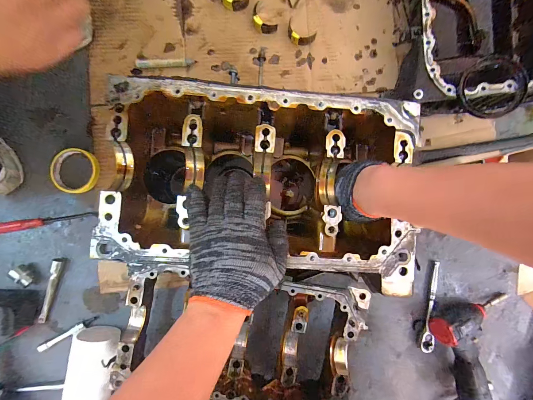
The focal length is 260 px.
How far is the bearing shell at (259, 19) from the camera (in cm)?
54.7
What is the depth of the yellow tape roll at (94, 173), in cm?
51.4
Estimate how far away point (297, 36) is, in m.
0.543
